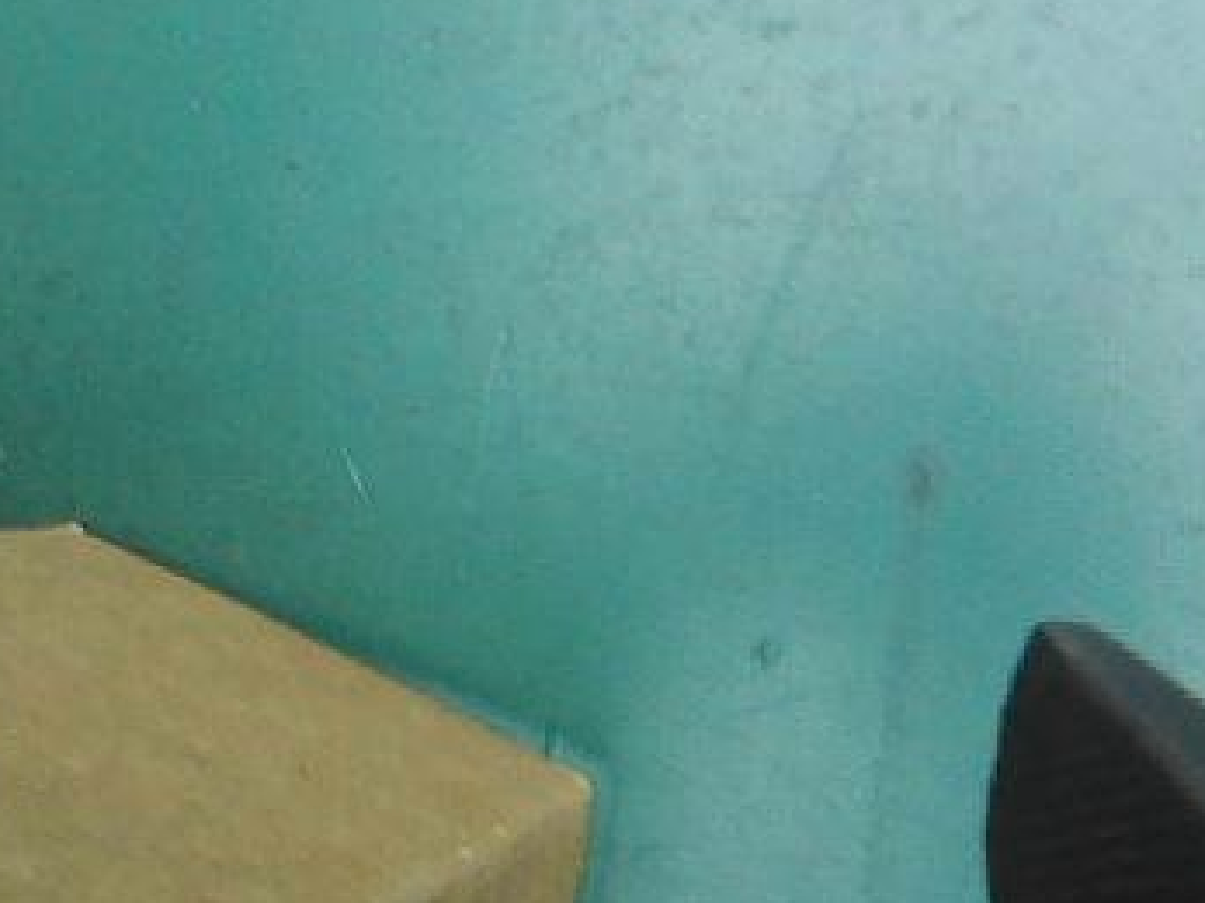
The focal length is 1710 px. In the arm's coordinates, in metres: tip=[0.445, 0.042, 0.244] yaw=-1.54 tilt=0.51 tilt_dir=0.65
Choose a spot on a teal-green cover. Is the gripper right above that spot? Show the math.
Teal-green cover: at (696, 130)
Going straight down, the gripper lands at: (768, 533)
Gap right in the picture ~ -0.013 m
Gap up in the picture ~ 0.065 m
Picture right, in the arm's axes = (cos(yaw), sin(yaw)) = (cos(-1.54), sin(-1.54)) = (0.031, -1.000)
Picture up, in the arm's axes = (-sin(yaw), cos(yaw)) = (1.000, 0.031)
Move = gap right * picture right + gap up * picture up = -0.013 * (0.031, -1.000) + 0.065 * (1.000, 0.031) = (0.065, 0.015) m
Target = tip + move = (0.445, 0.042) + (0.065, 0.015) = (0.510, 0.057) m
Distance to move = sqrt(0.065**2 + 0.015**2) = 0.067 m
Lined up (within 0.02 m)? 0.067 >= 0.02, so no
